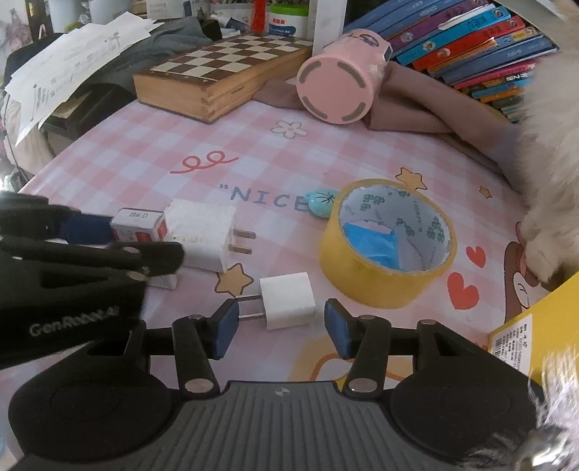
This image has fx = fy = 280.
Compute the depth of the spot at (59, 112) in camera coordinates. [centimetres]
About 28.8 centimetres.
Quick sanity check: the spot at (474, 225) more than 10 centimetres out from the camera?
Yep.
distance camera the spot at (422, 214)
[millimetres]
About 190 millimetres.
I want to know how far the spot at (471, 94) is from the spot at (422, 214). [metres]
About 0.365 metres.
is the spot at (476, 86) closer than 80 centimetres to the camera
Yep.
